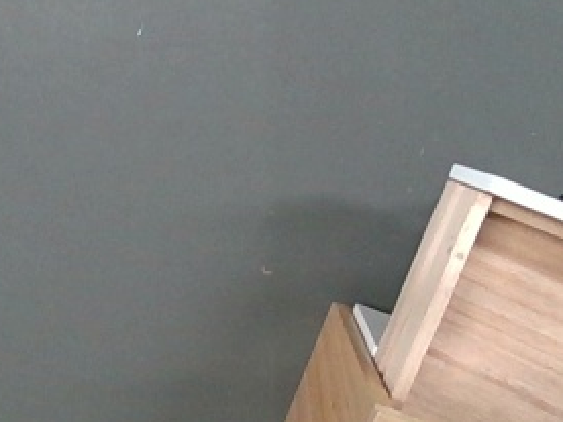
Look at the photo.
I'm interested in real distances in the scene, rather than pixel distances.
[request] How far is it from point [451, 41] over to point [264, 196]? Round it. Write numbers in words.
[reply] Seven inches.
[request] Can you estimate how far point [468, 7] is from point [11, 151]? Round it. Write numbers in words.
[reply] Fourteen inches.
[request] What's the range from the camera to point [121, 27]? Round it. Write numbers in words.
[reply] Twenty-three inches.
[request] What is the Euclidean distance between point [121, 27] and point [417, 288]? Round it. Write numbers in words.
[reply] Eleven inches.
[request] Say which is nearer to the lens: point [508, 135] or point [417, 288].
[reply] Point [417, 288].
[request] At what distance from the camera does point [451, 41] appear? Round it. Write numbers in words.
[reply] Twenty-three inches.
